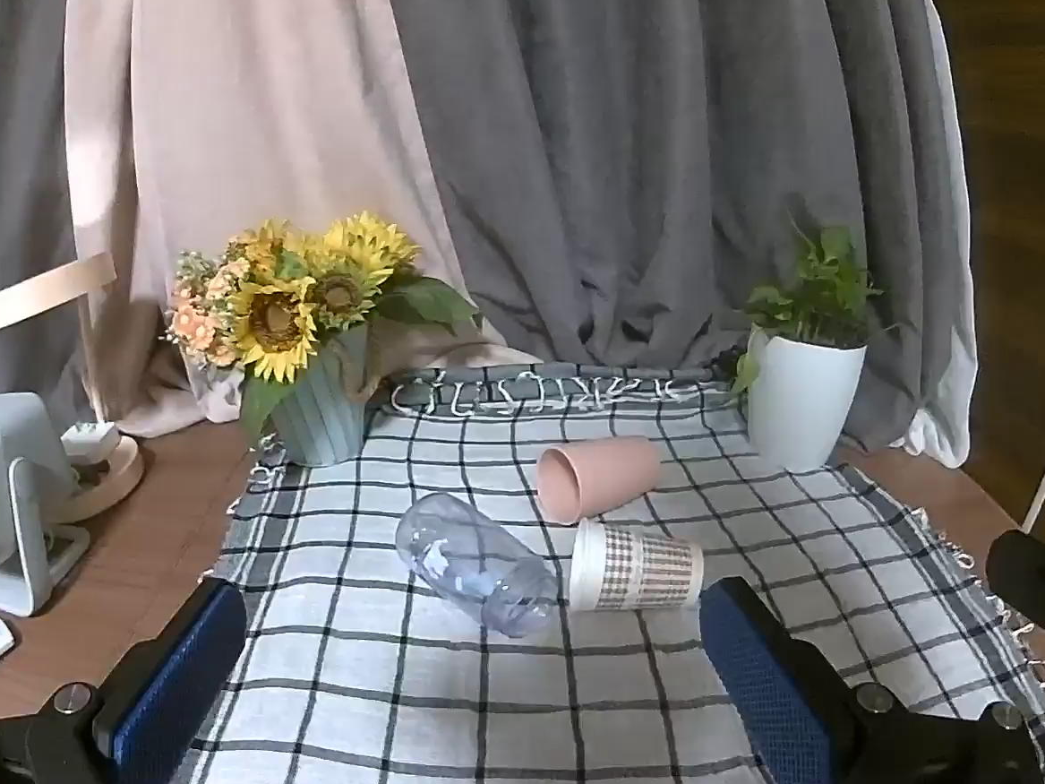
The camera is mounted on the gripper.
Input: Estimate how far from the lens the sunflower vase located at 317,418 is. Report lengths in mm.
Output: ~587 millimetres
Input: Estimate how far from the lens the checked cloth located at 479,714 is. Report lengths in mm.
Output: ~326 millimetres
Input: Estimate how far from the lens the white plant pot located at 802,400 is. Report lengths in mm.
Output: ~510 millimetres
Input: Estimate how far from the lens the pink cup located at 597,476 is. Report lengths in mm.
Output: ~479 millimetres
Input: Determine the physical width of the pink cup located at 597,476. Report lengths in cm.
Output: ~6.7 centimetres
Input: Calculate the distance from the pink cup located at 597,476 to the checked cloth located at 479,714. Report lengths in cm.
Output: ~23.6 centimetres
